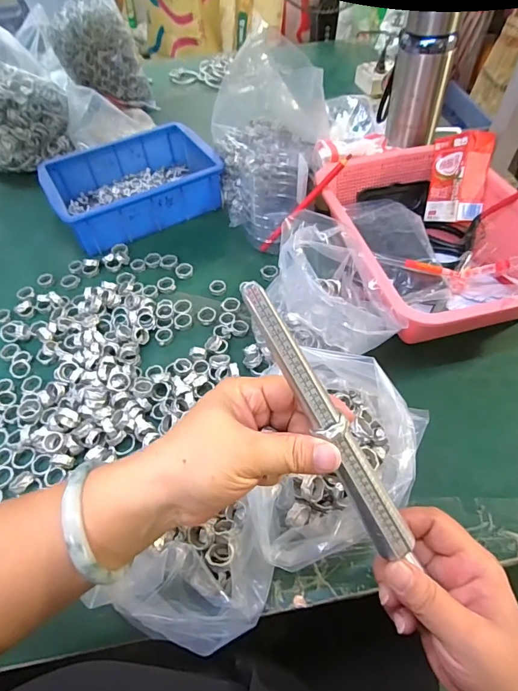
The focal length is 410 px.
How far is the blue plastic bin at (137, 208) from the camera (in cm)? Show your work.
Edge pixels: (56, 214), (216, 154)
Real span ≈ 26.9 cm
Span in pixels = sqrt((216 - 56)^2 + (214 - 154)^2) = 171 px
Distance = focal length * real span / span in pixels = 410 * 26.9 / 171 = 64.5 cm
